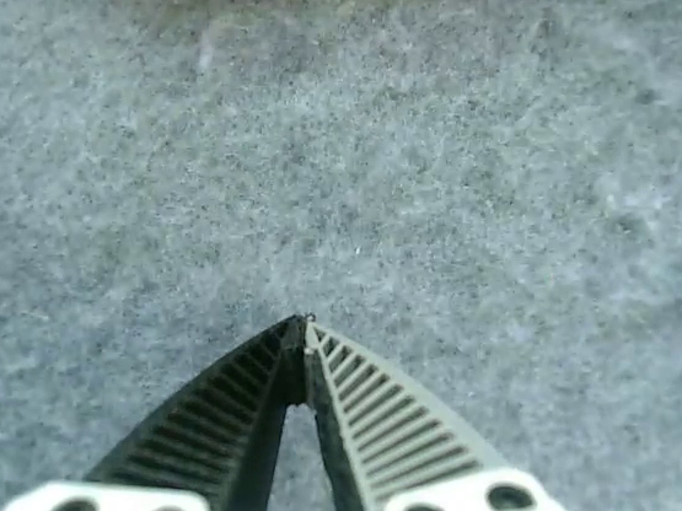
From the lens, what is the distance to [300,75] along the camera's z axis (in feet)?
0.46

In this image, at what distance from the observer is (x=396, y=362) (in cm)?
13.3

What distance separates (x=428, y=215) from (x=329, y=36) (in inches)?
2.07

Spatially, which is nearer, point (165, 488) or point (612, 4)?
point (165, 488)

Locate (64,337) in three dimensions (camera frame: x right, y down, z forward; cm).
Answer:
(-6.9, 2.0, 13.8)

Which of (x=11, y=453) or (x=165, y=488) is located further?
(x=11, y=453)

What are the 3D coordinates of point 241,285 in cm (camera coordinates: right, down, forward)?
(-2.5, 0.7, 13.7)

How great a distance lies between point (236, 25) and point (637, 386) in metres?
0.13

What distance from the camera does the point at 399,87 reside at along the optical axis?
139 mm

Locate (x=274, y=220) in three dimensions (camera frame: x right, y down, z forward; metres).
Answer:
(-0.017, -0.009, 0.138)

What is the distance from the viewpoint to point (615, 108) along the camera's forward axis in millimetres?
135

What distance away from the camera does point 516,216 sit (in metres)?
0.13

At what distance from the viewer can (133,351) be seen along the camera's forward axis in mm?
137

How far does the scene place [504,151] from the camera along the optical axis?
13.6 centimetres

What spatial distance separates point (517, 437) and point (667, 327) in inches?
1.70

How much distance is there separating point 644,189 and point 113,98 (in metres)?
0.13

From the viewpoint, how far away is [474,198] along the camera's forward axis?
135 mm

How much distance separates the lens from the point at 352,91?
139 mm

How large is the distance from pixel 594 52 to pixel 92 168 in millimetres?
129

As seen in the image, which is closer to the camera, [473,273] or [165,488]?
[165,488]

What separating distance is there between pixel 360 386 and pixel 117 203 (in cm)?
8.0
